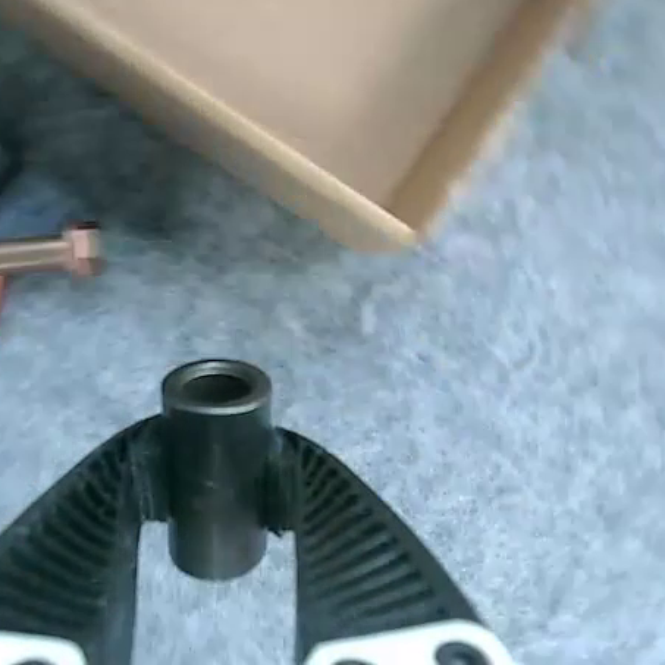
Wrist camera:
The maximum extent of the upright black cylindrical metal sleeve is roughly 0.040 m.
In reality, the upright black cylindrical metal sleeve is 0.017 m wide.
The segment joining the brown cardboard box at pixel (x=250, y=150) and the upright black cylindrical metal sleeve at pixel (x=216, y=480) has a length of 0.075 m.
